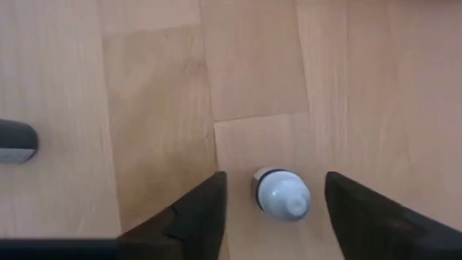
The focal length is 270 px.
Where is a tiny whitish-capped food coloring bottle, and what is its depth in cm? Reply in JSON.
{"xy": [281, 194], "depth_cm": 9.5}
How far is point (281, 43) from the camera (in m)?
0.135
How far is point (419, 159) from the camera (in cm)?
13.8
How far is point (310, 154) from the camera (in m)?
0.134
